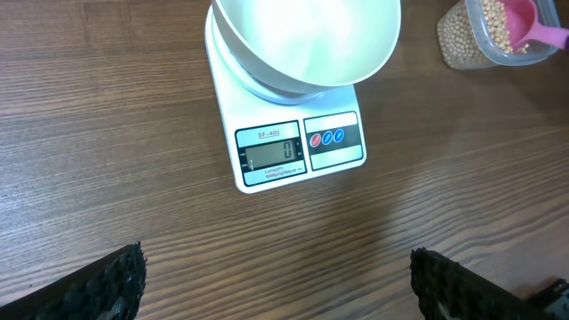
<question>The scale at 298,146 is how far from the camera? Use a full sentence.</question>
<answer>In this image, the depth of the scale at 298,146 is roughly 295mm.</answer>
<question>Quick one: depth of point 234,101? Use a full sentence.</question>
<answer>Measured from the camera, point 234,101 is 273mm away.</answer>
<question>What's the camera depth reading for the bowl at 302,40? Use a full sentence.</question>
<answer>The camera's distance to the bowl at 302,40 comes out to 289mm.</answer>
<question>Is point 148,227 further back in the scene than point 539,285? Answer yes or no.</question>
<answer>no</answer>
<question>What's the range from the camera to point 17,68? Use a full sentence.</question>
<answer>The camera is separated from point 17,68 by 235mm.</answer>
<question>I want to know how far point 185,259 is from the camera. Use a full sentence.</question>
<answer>In camera coordinates, point 185,259 has a depth of 262mm.</answer>
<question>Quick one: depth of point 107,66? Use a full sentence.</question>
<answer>The camera sees point 107,66 at a depth of 259mm.</answer>
